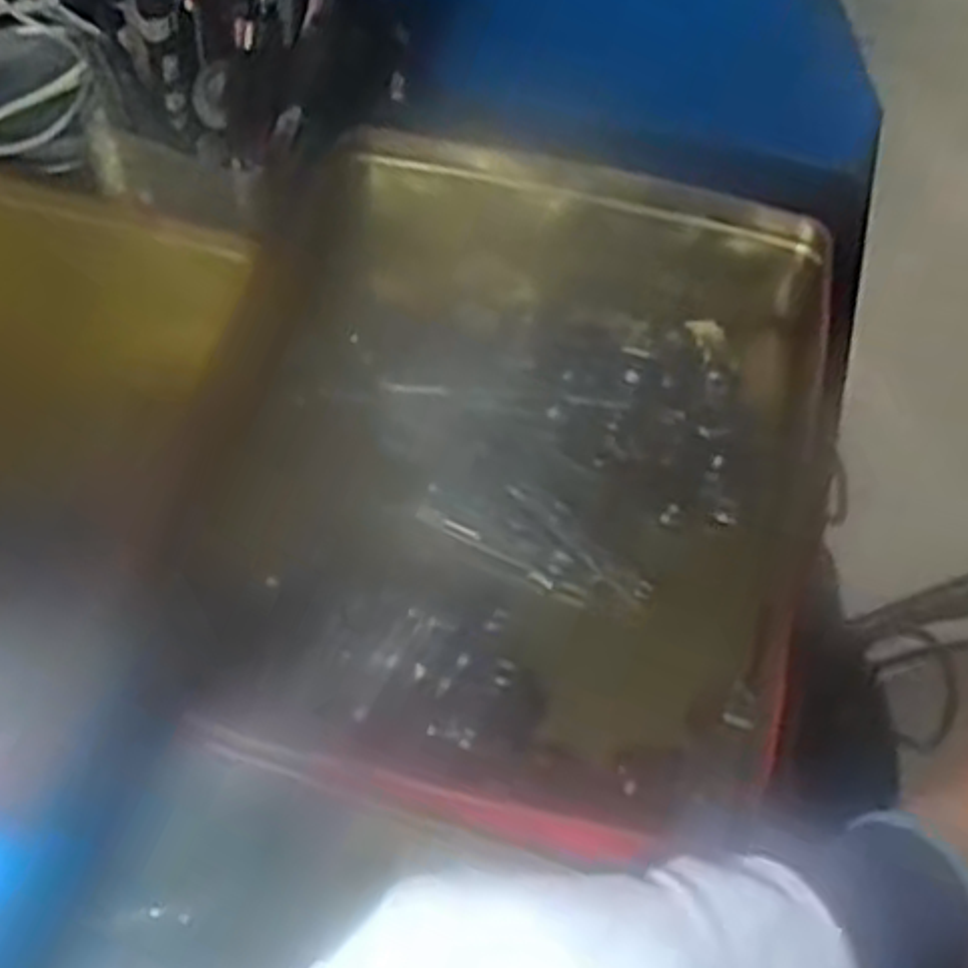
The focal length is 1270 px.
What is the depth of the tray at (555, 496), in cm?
50.7
